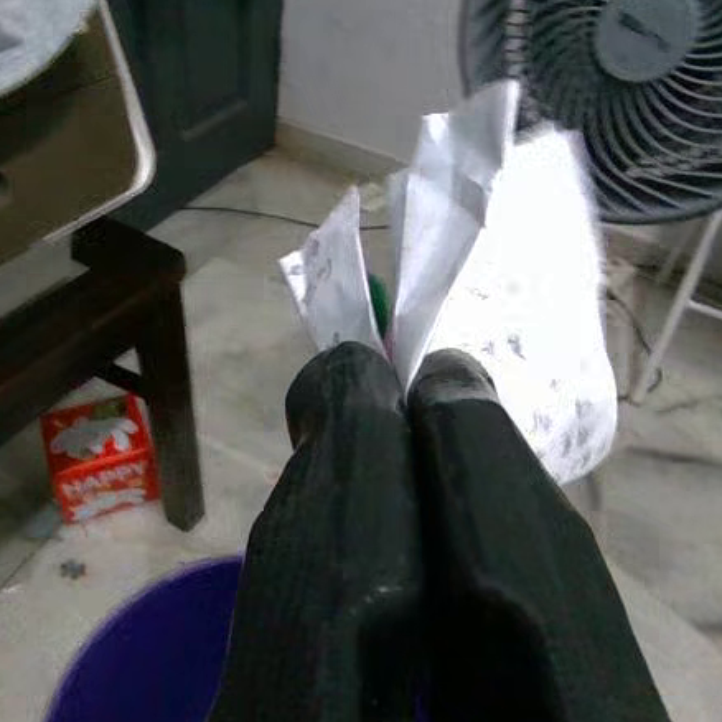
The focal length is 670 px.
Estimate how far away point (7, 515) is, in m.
0.877
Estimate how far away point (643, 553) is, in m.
0.918
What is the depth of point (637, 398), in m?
1.136
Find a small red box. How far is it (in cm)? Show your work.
Position in the image: (99, 447)
Edge pixels: (88, 405), (111, 509)
Size in the image = sqrt((111 - 88)^2 + (509 - 405)^2) = 107 px
Actual size: about 14.2 cm
Depth = focal length * actual size / size in the image = 670 * 14.2 / 107 = 88.9 cm
